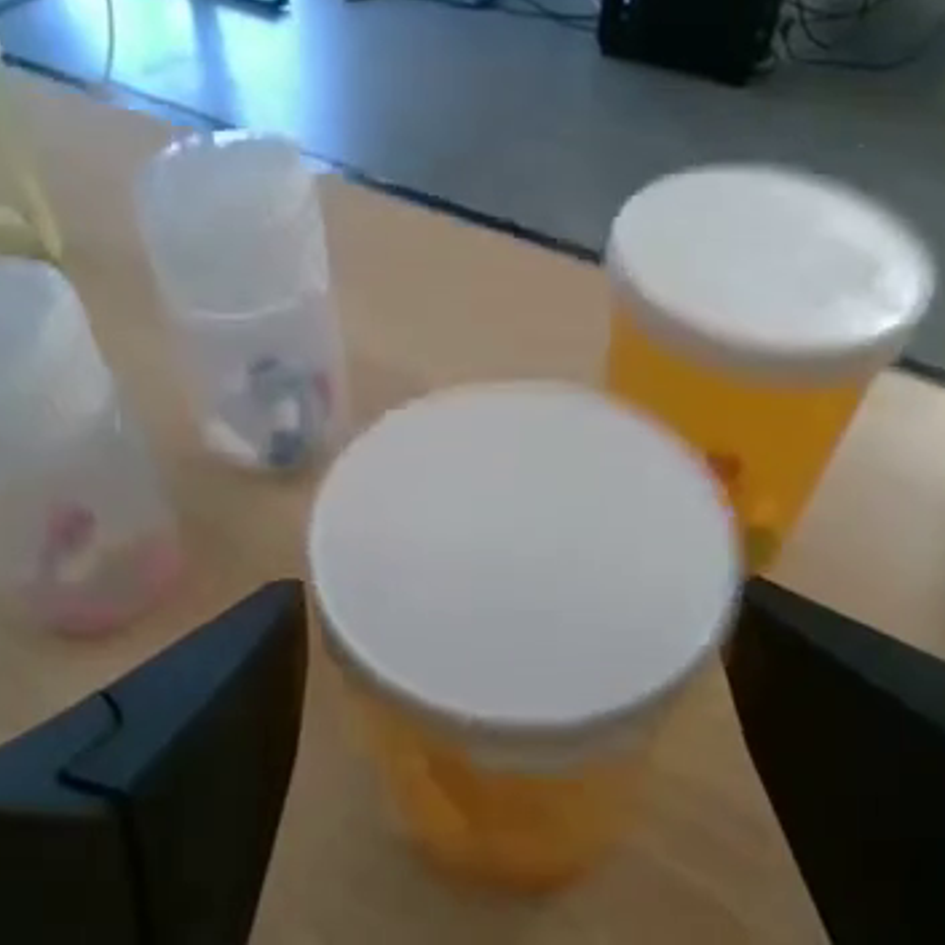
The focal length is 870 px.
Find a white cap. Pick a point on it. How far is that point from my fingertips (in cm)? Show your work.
Where the fingertips would meet: pixel (527, 612), depth ≈ 10.9 cm
White cap: pixel (769, 271), depth ≈ 12.1 cm
Forward = object depth - fingertip depth = 12.1 - 10.9 = 1.2 cm
Right of the fingertips ≈ 3.5 cm
Down from the fingertips ≈ -4.6 cm
Straight-line distance = sqrt(forward^2 + right^2 + down^2) = sqrt(1.2^2 + 3.5^2 + (-4.6)^2) = 5.9 cm
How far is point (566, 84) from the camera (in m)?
2.42
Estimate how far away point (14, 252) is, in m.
0.22
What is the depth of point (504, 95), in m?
2.39
